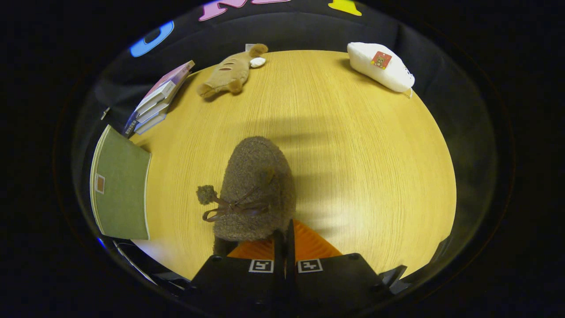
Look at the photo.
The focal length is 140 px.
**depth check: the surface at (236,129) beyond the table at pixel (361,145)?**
yes

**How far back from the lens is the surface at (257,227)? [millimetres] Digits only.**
109

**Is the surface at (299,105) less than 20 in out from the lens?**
yes

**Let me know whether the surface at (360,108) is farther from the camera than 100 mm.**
yes

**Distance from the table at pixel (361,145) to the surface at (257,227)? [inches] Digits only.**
7.7

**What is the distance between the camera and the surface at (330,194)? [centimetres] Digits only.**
18.5

